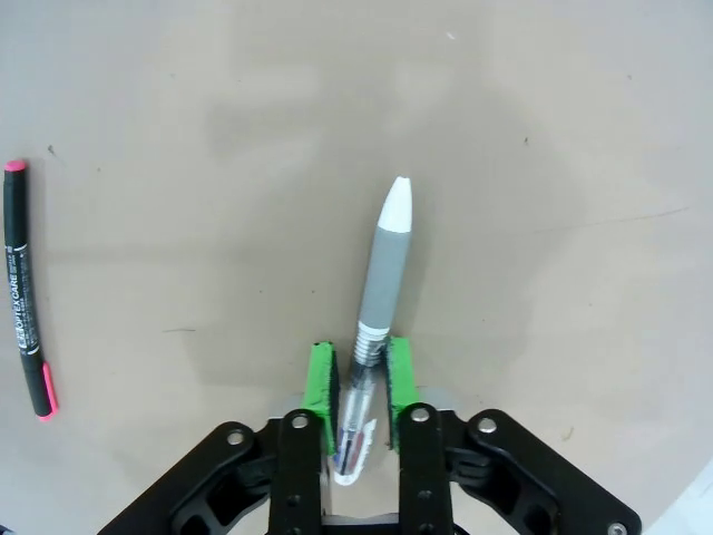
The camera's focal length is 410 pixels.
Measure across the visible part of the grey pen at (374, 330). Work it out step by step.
Actual size ≈ 1.1 cm
Edges: (357, 327), (388, 333)
Size in the image = √((388 - 357)² + (333 - 327)²) = 32 px
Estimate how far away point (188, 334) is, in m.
0.145
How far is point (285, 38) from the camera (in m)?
0.103
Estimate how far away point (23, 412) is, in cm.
16.6
